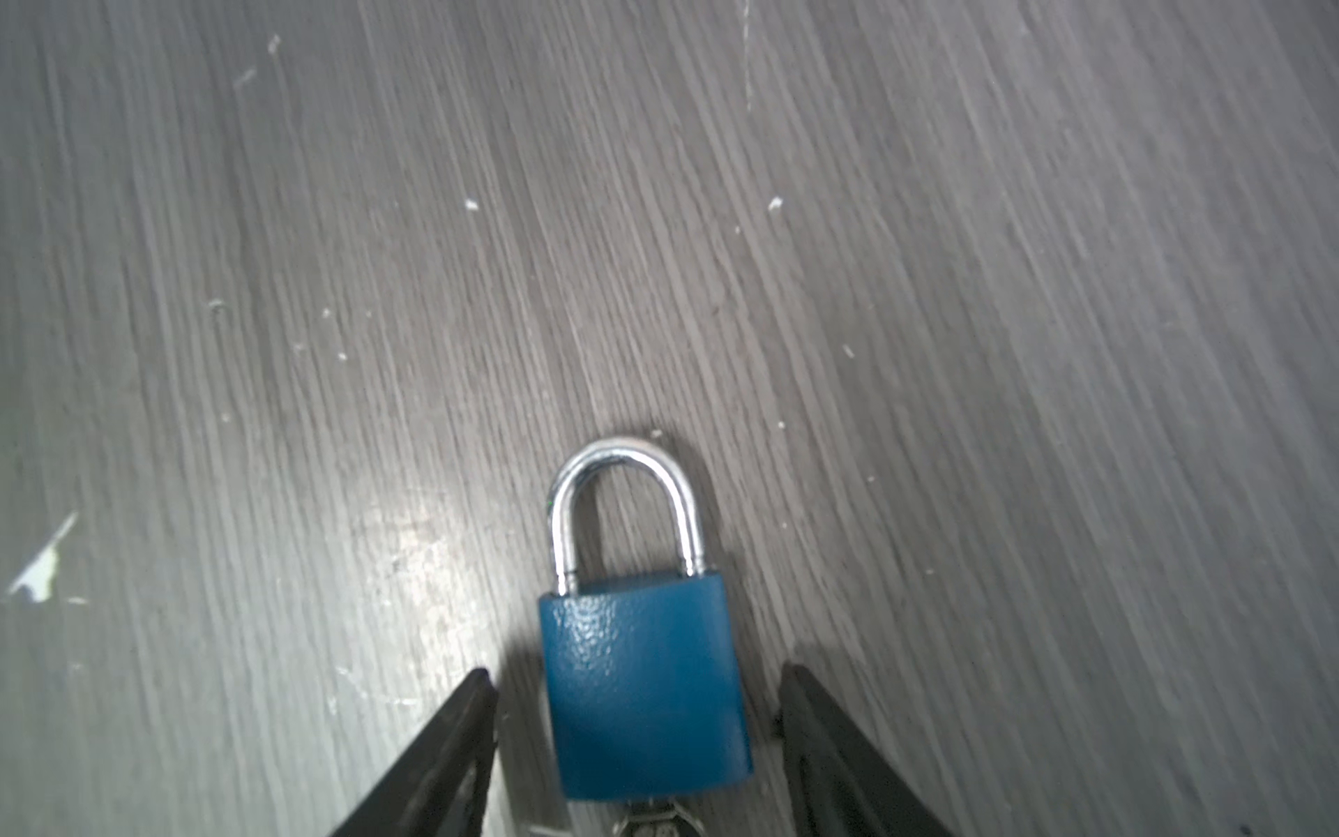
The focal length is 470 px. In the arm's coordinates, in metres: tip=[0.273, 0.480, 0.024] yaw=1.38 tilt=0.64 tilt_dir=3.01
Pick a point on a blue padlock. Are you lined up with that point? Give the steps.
Blue padlock: at (646, 696)
Spot straight below the gripper: (634, 691)
Offset right in the image ~ 0.002 m
Offset up in the image ~ 0.001 m
Image right, in the arm's axes = (cos(yaw), sin(yaw)) = (cos(1.38), sin(1.38)) = (0.190, 0.982)
Image up, in the arm's axes = (-sin(yaw), cos(yaw)) = (-0.982, 0.190)
Move = offset right * image right + offset up * image up = 0.002 * (0.190, 0.982) + 0.001 * (-0.982, 0.190) = (-0.001, 0.002) m
New position = tip + move = (0.273, 0.480) + (-0.001, 0.002) = (0.272, 0.482) m
Distance to move = sqrt((-0.001)**2 + 0.002**2) = 0.002 m
Lined up (within 0.02 m)? 0.002 < 0.02, so yes
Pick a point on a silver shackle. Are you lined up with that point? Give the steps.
Silver shackle: at (623, 499)
Spot straight below the gripper: (634, 691)
Offset right in the image ~ -0.003 m
Offset up in the image ~ 0.036 m
Image right, in the arm's axes = (cos(yaw), sin(yaw)) = (cos(1.38), sin(1.38)) = (0.190, 0.982)
Image up, in the arm's axes = (-sin(yaw), cos(yaw)) = (-0.982, 0.190)
Move = offset right * image right + offset up * image up = -0.003 * (0.190, 0.982) + 0.036 * (-0.982, 0.190) = (-0.036, 0.004) m
New position = tip + move = (0.273, 0.480) + (-0.036, 0.004) = (0.237, 0.484) m
Distance to move = sqrt((-0.036)**2 + 0.004**2) = 0.036 m
Lined up (within 0.02 m)? 0.036 >= 0.02, so no
